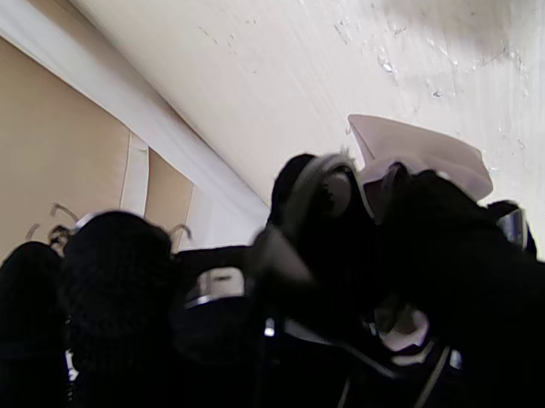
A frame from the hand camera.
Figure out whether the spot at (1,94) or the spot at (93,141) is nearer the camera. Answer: the spot at (1,94)
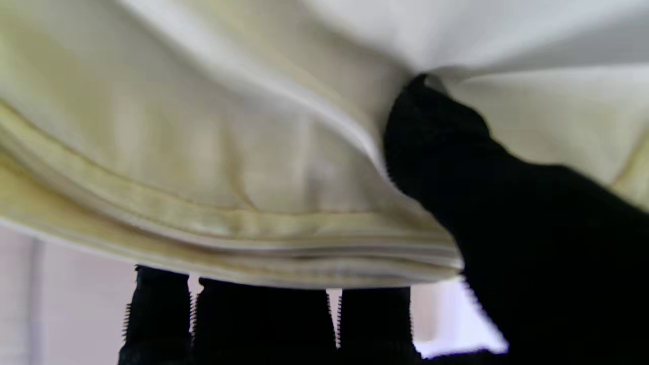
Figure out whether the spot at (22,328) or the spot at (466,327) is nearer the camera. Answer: the spot at (22,328)
